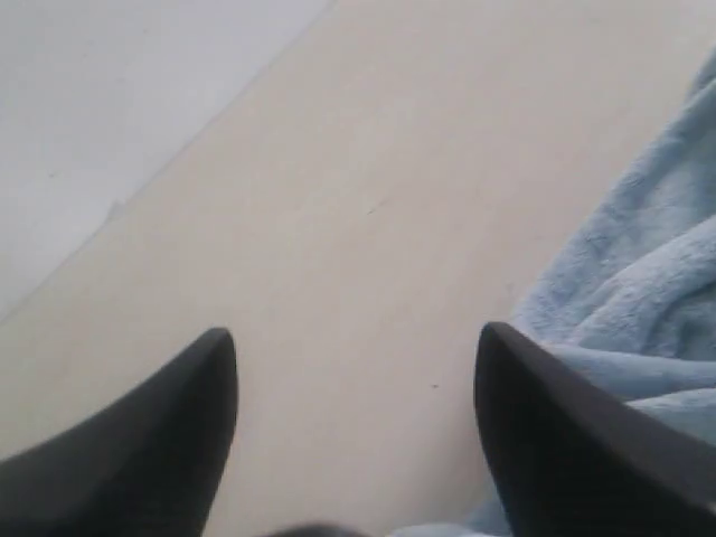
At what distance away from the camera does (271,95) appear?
1.740 ft

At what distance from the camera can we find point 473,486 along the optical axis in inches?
10.44

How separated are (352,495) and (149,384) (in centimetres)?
22.4

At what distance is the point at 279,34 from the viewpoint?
22.49 inches

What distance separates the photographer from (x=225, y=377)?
108 millimetres

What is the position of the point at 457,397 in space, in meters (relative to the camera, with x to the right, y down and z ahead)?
(0.054, 0.082, 0.293)

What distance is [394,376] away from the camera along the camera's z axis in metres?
0.313

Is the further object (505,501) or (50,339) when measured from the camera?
(50,339)

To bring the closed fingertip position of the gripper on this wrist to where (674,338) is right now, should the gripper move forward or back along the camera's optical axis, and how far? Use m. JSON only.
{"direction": "forward", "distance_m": 0.126}

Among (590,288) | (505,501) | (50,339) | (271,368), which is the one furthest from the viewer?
(50,339)

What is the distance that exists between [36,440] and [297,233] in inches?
8.98

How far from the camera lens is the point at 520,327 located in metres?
0.297

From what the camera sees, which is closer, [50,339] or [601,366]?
[601,366]

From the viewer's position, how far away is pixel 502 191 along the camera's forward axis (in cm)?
35.9

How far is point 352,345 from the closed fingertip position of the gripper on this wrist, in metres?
0.217

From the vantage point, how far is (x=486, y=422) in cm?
11.4

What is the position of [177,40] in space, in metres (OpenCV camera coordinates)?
(-0.161, -0.184, 0.503)

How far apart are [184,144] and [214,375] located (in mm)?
477

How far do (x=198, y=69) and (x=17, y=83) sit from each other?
0.499ft

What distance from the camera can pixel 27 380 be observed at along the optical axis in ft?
1.387

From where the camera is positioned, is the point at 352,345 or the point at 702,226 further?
the point at 352,345

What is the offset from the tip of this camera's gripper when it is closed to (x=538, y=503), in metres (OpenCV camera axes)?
(0.027, 0.010, -0.031)

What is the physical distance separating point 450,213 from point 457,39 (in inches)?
7.01

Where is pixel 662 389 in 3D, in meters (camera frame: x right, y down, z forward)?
(0.130, 0.062, 0.236)

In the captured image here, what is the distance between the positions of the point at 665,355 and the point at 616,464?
211mm

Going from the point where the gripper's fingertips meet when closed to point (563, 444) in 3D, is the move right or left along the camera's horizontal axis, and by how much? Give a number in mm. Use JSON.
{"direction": "right", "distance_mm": 28}

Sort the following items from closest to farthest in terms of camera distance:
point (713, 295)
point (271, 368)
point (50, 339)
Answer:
point (713, 295) → point (271, 368) → point (50, 339)
